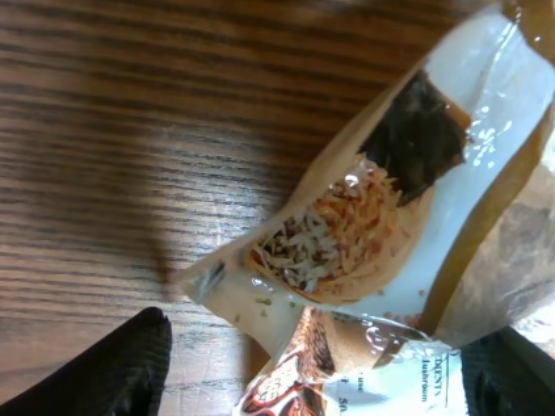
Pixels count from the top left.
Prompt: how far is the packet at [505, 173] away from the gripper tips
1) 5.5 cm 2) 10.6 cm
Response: 1

